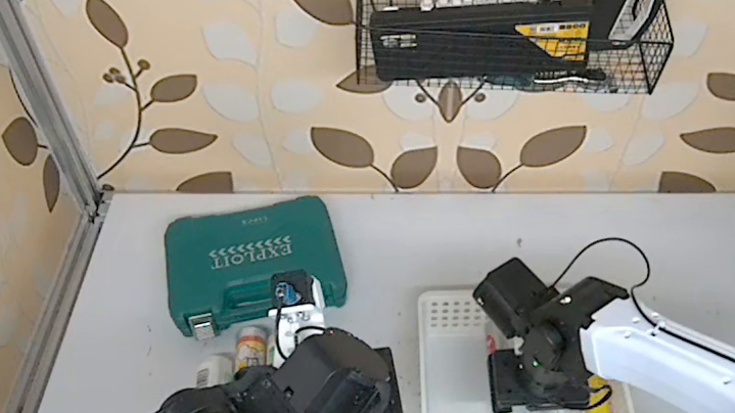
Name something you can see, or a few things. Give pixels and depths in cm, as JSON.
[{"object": "black yellow tool in basket", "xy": [558, 33], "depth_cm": 82.9}]
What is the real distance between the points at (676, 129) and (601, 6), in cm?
37.6
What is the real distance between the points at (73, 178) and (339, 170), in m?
0.428
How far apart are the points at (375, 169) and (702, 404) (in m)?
0.768
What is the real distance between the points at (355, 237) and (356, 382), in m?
0.689
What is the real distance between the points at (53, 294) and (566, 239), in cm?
80.2
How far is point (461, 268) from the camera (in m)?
1.129
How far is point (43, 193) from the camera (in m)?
1.154
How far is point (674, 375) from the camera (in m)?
0.580
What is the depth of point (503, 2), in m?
0.834
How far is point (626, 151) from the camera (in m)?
1.196
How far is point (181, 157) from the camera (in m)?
1.206
